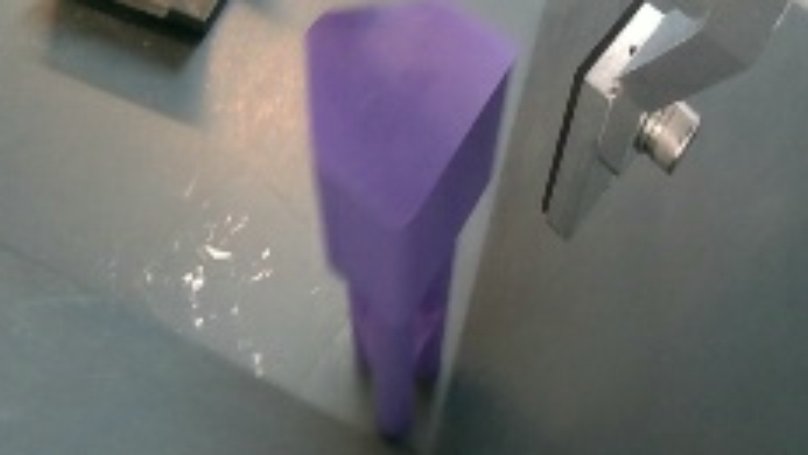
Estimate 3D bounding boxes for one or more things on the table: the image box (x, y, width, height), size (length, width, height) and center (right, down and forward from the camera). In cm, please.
purple plastic object: [308, 0, 206, 438], [5.2, 5.1, 15.0], [0.2, 1.1, 19.7] cm

